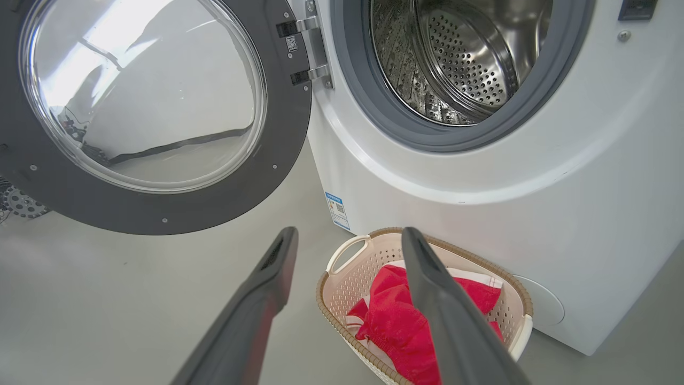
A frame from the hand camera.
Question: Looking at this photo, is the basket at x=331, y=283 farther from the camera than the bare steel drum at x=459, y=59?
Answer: No

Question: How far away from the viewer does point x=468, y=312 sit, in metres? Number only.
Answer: 0.068

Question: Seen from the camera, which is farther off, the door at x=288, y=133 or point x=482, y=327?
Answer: door at x=288, y=133

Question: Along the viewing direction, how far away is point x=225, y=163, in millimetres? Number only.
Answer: 438

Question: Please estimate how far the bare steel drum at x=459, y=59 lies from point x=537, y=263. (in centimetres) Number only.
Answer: 53.5

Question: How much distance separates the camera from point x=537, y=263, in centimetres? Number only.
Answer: 36.1

